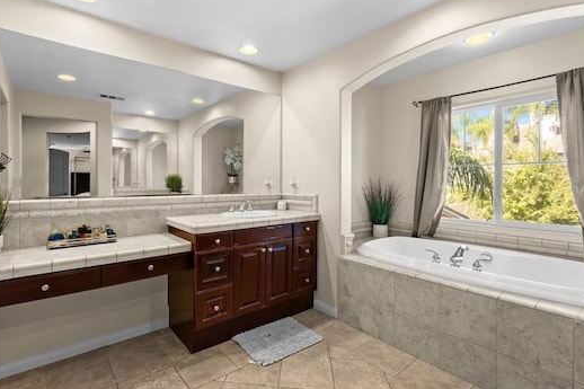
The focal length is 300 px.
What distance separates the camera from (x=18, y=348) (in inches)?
76.1

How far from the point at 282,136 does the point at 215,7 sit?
4.98 ft

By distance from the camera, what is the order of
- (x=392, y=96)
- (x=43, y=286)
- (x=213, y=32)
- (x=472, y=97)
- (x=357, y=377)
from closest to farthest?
1. (x=43, y=286)
2. (x=357, y=377)
3. (x=213, y=32)
4. (x=472, y=97)
5. (x=392, y=96)

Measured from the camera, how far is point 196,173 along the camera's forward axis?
2.92 metres

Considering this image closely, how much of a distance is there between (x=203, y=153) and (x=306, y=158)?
3.48 ft

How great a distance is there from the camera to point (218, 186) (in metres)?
3.08

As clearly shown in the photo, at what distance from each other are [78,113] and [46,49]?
1.53 feet

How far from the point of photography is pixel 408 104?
370cm

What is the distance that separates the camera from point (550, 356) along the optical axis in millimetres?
1756

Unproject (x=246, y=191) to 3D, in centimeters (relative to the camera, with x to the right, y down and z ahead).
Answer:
(-51, -4, 327)

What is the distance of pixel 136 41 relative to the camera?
240 cm

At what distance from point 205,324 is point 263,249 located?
73cm

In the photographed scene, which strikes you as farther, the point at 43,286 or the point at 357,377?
the point at 357,377

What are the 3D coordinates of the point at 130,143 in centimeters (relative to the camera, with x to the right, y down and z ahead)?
(-140, -44, 251)

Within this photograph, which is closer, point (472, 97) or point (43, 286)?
point (43, 286)

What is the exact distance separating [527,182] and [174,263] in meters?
3.31

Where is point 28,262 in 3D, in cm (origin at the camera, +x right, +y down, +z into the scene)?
(-148, 38, 160)

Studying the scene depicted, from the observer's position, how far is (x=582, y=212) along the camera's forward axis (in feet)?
8.42

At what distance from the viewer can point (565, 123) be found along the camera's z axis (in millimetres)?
2646

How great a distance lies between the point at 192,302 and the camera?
88.3 inches

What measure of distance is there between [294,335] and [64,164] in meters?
2.27

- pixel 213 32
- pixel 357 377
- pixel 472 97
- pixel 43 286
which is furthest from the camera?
pixel 472 97

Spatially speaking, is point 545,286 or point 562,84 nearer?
point 545,286
